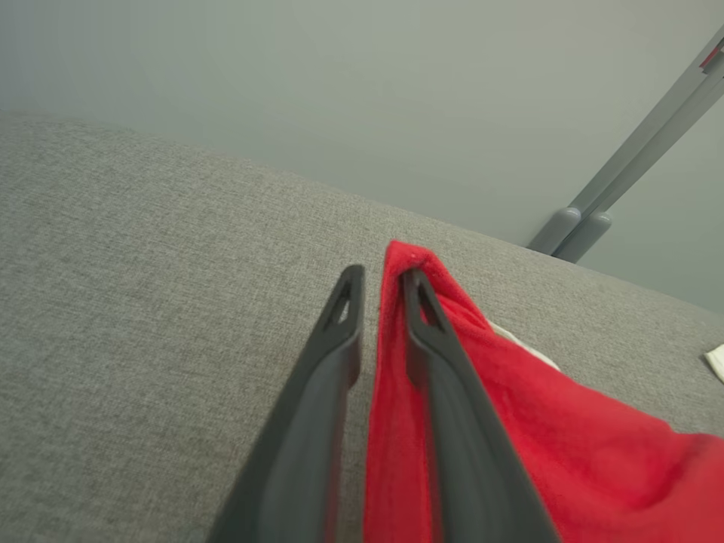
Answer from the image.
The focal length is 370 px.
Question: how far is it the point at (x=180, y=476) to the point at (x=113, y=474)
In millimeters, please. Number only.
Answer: 18

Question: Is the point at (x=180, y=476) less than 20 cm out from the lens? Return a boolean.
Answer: true

